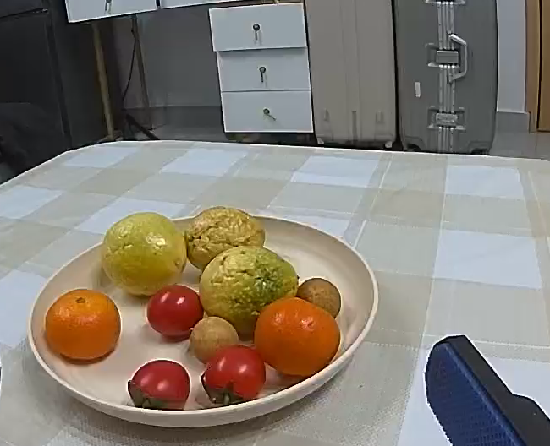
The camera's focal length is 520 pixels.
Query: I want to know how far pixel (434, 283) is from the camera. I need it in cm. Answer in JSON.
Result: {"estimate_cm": 35.5}
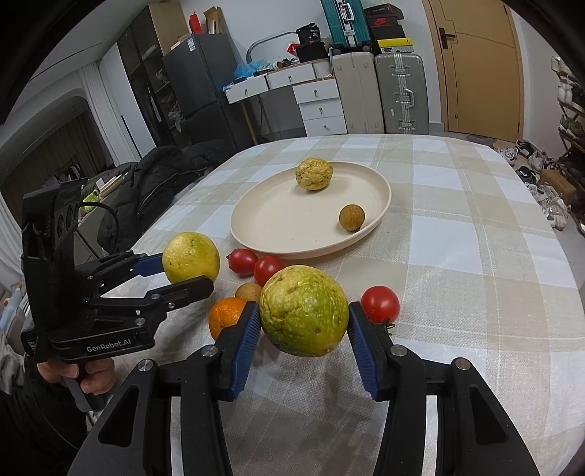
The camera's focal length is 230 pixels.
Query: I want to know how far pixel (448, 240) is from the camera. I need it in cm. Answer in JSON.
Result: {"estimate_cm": 21.0}
